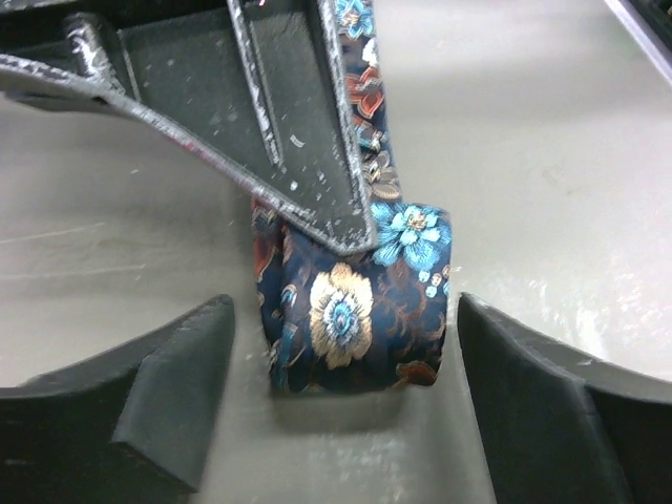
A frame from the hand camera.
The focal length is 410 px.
Q: Who's farther from the camera here, the spot at x=497, y=153 or the spot at x=74, y=215?
A: the spot at x=497, y=153
Q: I'd like the distance from the camera to the spot at x=309, y=191.
A: 11.7 cm
Q: nearer the camera? the spot at x=310, y=191 or the spot at x=32, y=118
A: the spot at x=310, y=191
Q: What's the camera depth reading for the spot at x=266, y=449?
A: 13.0 cm
Q: i need the depth for the spot at x=260, y=181
A: 11.4 cm
Q: The spot at x=266, y=449 and the spot at x=260, y=181: distance?
A: 8.4 cm
Q: how far between the spot at x=74, y=215 and the spot at x=310, y=191
A: 11.1 cm
Q: how far is it the spot at x=497, y=153 to the spot at x=32, y=118
A: 22.1 cm
